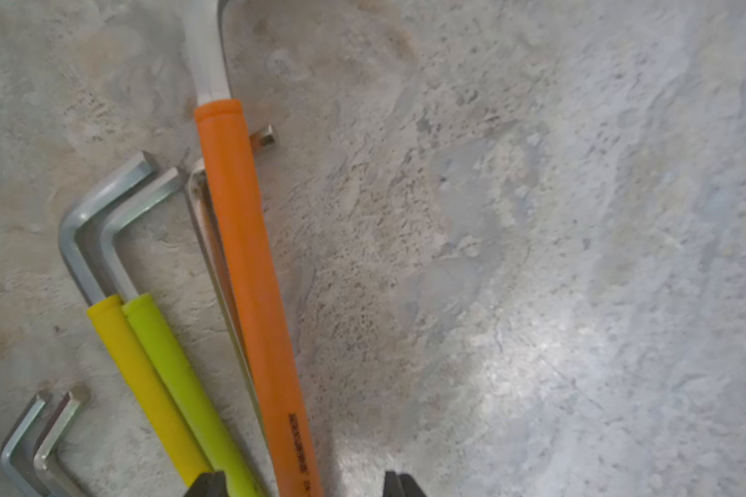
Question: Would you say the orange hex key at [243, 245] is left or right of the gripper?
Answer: Left.

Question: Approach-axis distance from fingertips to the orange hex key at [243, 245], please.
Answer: 2.4 cm.

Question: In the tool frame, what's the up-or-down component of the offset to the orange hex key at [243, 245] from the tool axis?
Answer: 4.4 cm up.

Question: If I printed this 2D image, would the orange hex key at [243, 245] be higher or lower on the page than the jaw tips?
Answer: Higher.

